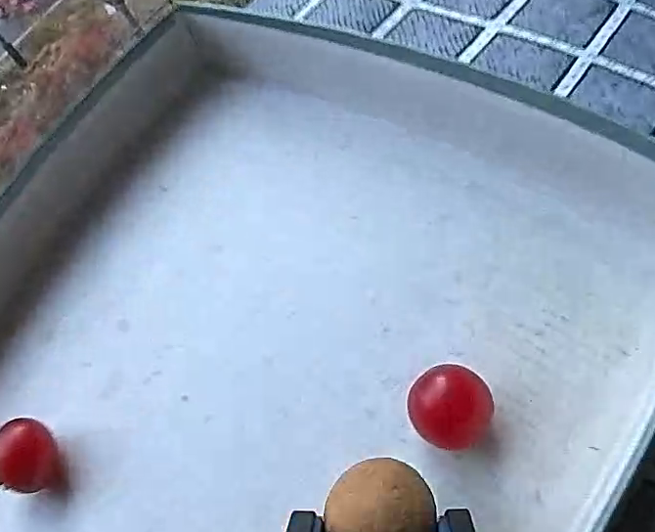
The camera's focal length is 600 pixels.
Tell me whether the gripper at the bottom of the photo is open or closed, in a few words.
Open, around a brown ball-like object
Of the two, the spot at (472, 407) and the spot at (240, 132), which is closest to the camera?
spot at (472, 407)
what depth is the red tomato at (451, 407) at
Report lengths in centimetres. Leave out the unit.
13.2
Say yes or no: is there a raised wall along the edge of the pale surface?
Yes
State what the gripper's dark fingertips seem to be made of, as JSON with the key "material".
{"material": "plastic or rubber"}
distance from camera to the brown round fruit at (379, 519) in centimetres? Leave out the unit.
10.5
